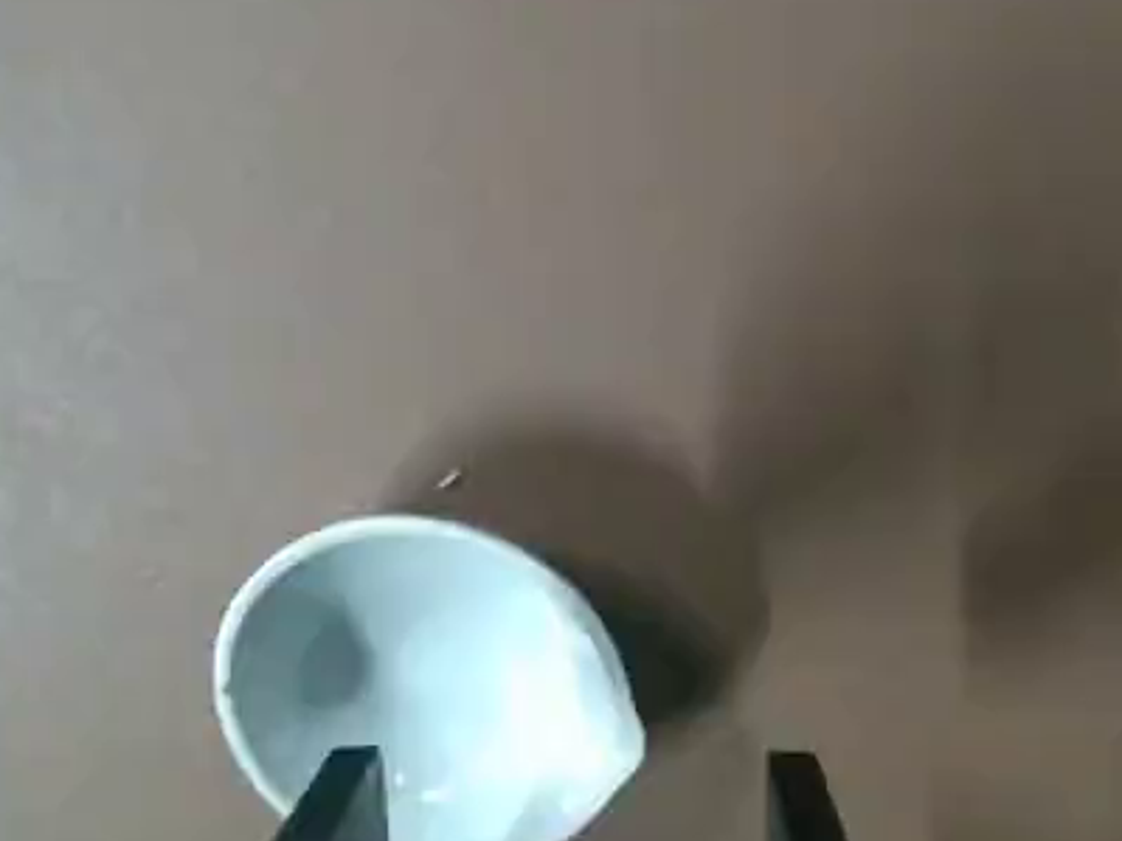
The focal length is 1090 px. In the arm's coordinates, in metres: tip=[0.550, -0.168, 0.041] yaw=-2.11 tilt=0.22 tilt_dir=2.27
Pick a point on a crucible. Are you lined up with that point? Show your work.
Crucible: pixel (428, 693)
Spot straight below the gripper: (592, 728)
Error right in the image: about -0.029 m
Error up in the image: about -0.004 m
Image right, in the arm's axes = (cos(yaw), sin(yaw)) = (cos(-2.11), sin(-2.11)) = (-0.513, -0.858)
Image up, in the arm's axes = (-sin(yaw), cos(yaw)) = (0.858, -0.513)
Move = error right * image right + error up * image up = -0.029 * (-0.513, -0.858) + (-0.004) * (0.858, -0.513) = (0.011, 0.027) m
New position = tip + move = (0.550, -0.168) + (0.011, 0.027) = (0.561, -0.141) m
Length of the move = sqrt(0.011^2 + 0.027^2) = 0.029 m
Lined up (within 0.02 m)? 0.029 >= 0.02, so no
